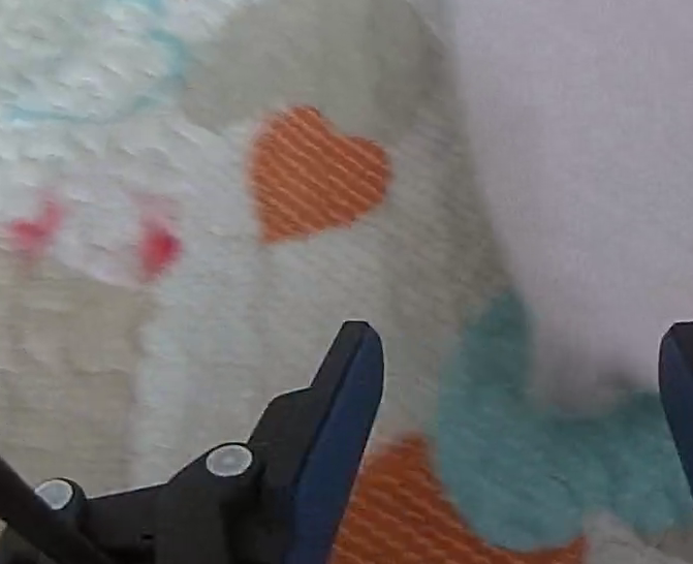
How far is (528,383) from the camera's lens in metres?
0.188

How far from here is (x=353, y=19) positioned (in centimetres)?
27.5

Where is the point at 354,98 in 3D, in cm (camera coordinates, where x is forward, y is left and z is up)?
(25.0, -0.2, 7.3)

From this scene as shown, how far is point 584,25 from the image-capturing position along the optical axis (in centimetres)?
19.9

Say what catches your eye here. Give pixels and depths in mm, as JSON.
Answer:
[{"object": "heart-patterned quilt", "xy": [17, 120], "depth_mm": 257}]

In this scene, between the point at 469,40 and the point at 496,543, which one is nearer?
the point at 496,543

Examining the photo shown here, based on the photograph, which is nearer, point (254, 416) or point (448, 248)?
point (254, 416)

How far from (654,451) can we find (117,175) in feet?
0.703

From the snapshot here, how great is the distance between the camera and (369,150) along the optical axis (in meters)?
0.236

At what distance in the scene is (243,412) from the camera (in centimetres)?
19.1

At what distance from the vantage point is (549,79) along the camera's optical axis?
0.617ft

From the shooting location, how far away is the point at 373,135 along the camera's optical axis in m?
0.240

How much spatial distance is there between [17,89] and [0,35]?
0.051 meters

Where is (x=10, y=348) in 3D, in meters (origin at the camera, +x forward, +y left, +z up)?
(0.200, 0.119, -0.028)

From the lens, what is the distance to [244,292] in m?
0.209

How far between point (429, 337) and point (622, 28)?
0.129 metres

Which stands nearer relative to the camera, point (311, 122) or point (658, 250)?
point (658, 250)

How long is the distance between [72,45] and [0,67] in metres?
0.042
